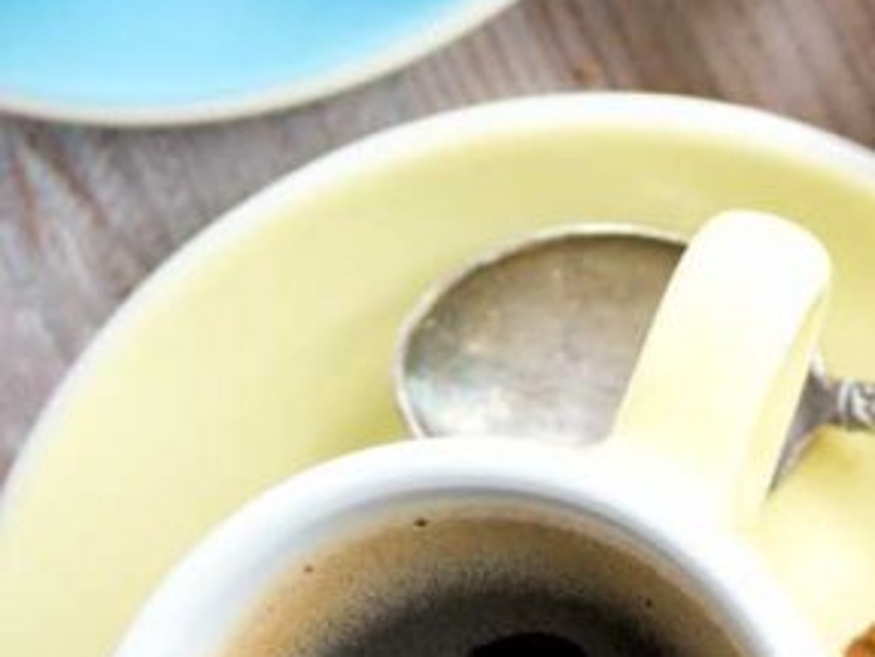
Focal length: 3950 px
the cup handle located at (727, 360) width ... 1.4 centimetres.
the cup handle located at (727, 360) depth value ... 33.1 centimetres.
